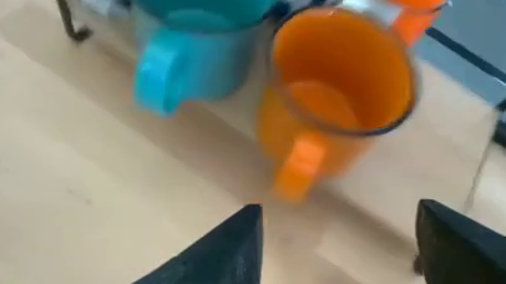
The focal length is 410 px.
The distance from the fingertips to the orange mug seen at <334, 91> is 0.230 meters.
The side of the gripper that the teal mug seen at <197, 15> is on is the left.
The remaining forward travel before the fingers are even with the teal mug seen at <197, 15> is 0.248 meters.
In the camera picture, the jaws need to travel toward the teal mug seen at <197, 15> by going up.
